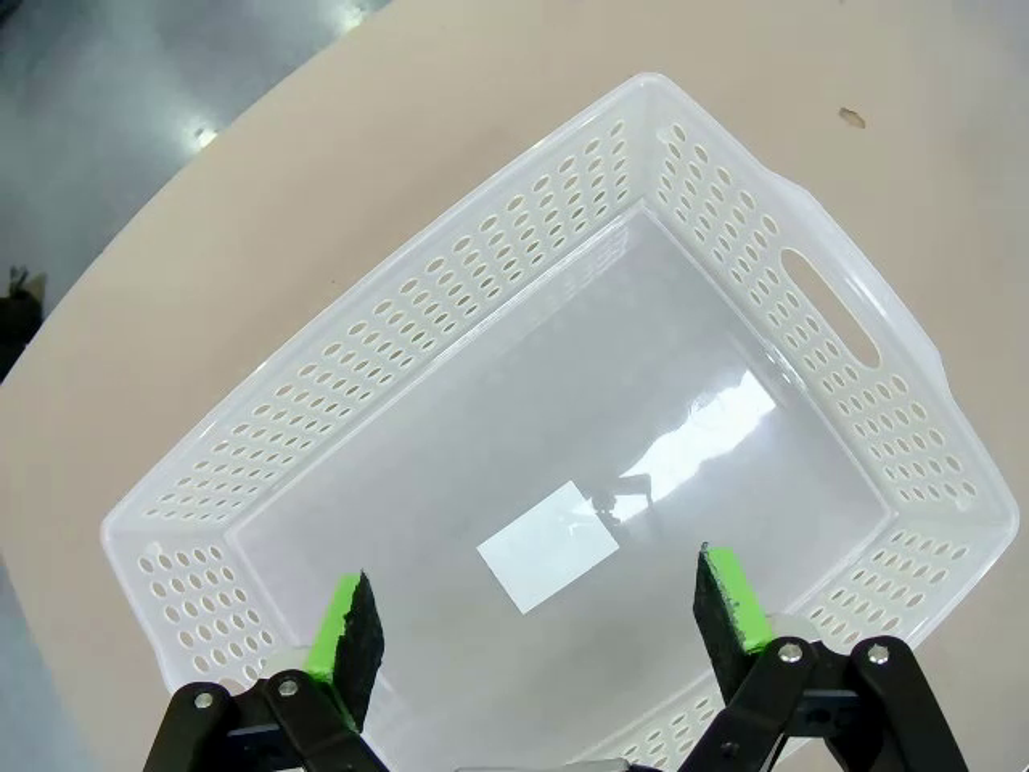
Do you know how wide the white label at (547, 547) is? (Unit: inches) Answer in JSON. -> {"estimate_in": 2.0}
